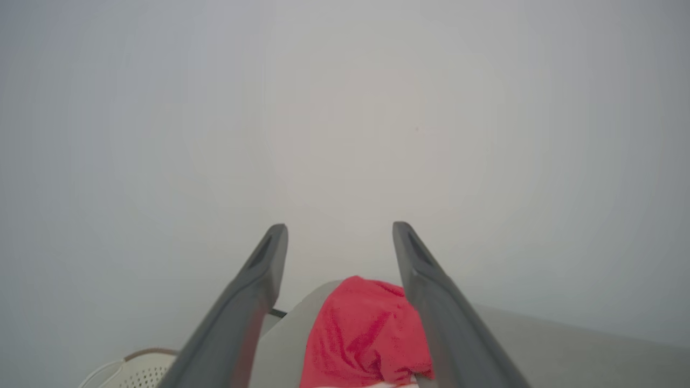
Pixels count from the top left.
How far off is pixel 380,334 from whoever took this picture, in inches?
12.0 inches
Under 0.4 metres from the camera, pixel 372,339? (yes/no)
yes
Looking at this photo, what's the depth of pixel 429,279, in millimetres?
74 millimetres
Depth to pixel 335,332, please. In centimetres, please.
33.9 centimetres
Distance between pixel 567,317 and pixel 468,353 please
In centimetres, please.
56.9 centimetres
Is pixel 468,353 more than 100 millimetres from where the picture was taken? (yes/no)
no
